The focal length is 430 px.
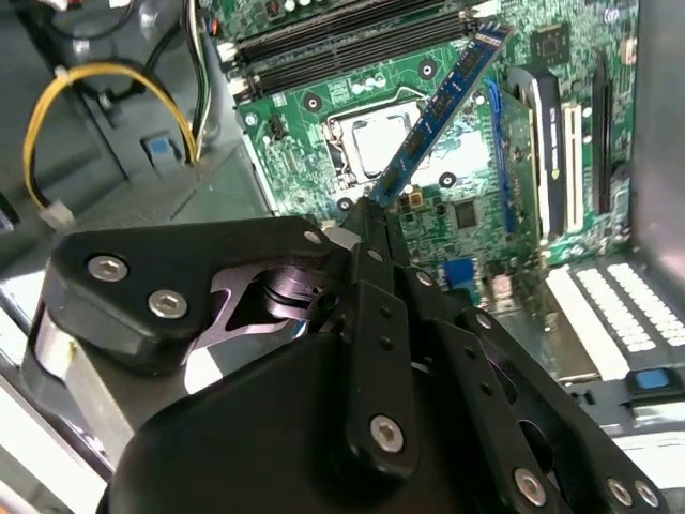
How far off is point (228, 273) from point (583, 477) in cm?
8.4

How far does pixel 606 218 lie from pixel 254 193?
0.255 meters

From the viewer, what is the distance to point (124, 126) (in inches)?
12.01

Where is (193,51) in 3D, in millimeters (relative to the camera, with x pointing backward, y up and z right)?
(-263, 126, -92)

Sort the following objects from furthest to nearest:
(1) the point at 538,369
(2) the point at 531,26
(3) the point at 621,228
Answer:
(3) the point at 621,228 → (2) the point at 531,26 → (1) the point at 538,369

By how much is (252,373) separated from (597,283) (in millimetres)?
299

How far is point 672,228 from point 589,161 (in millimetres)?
63

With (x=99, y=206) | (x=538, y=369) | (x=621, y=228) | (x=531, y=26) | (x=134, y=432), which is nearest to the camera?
(x=134, y=432)

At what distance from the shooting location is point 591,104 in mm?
261

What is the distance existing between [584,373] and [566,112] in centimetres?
15.5

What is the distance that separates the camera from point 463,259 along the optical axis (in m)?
0.328

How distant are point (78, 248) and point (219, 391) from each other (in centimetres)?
3.7

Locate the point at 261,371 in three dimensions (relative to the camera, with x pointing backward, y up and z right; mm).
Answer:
(-74, -21, -14)

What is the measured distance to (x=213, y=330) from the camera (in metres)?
0.098

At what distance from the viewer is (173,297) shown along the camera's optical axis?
0.077 m

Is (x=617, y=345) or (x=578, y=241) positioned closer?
(x=617, y=345)

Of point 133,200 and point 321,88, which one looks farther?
point 321,88

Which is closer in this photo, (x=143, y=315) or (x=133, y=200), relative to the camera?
(x=143, y=315)

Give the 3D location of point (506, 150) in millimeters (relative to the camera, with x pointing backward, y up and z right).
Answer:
(-261, 64, 102)

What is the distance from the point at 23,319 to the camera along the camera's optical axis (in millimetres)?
199

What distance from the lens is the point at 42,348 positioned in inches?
3.12

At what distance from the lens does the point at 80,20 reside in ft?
0.878

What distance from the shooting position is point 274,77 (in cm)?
26.6
